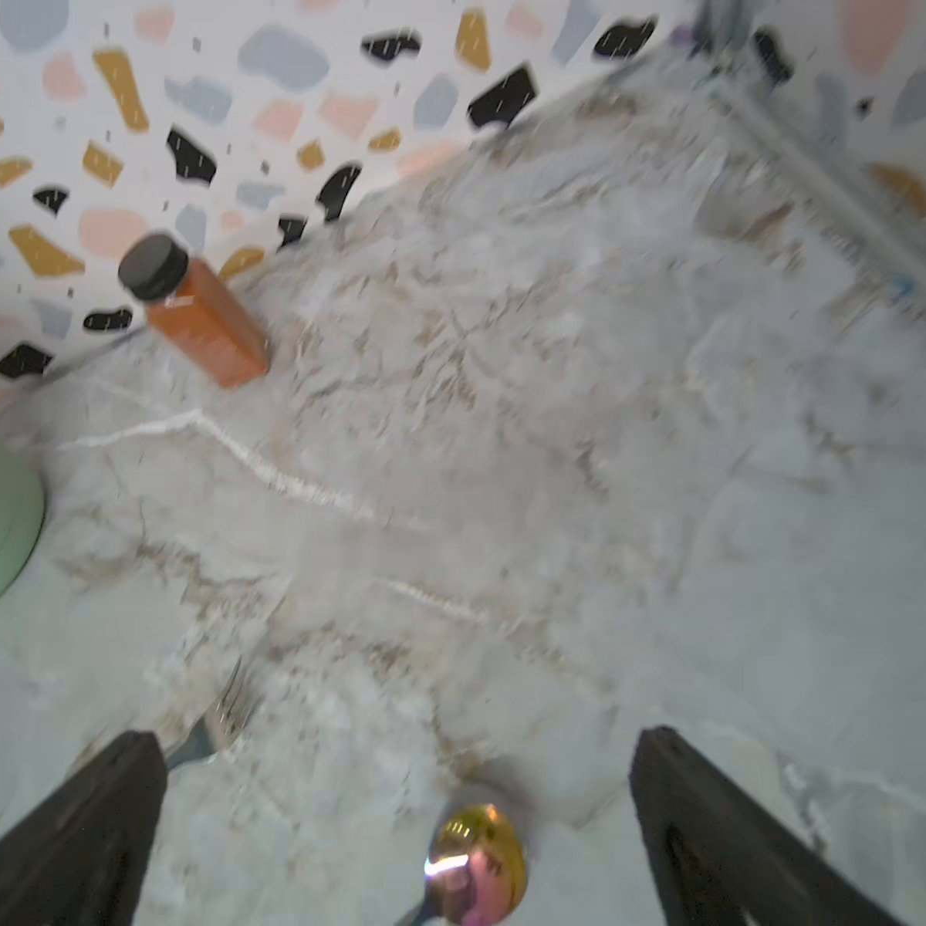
Along the gripper's pointing direction, how far is the fingertip plane from the gold fork at column 213, row 735, in cm? Number only. Answer: 13.1
sideways move needed to align with the gold fork at column 213, row 735, in cm? Number only. Use signs: + is right. Answer: -10.6
